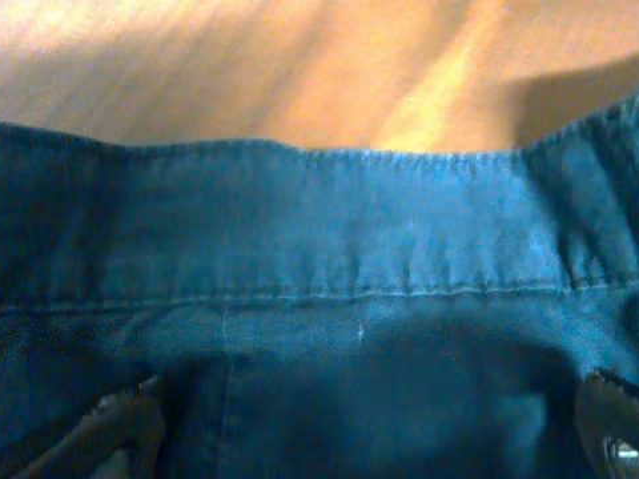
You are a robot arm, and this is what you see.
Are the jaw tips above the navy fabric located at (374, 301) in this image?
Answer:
no
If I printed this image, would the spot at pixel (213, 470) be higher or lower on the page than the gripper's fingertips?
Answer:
lower
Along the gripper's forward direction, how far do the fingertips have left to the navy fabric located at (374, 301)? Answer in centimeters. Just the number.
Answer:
1.7
